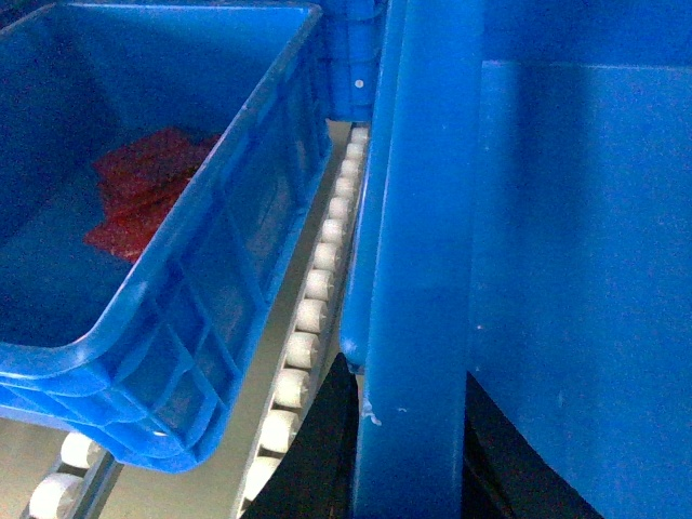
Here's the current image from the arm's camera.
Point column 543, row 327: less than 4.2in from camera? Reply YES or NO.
NO
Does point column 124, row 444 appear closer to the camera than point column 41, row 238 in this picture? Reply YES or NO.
YES
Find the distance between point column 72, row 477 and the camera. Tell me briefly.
The camera sees point column 72, row 477 at a depth of 12.4in.
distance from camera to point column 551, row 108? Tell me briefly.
From the lens, point column 551, row 108 is about 10.5in away.
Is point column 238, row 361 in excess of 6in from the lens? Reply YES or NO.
YES
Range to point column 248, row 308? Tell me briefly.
Point column 248, row 308 is at a depth of 13.7in.
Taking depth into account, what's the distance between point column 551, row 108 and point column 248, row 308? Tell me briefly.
The distance of point column 551, row 108 from point column 248, row 308 is about 10.1in.
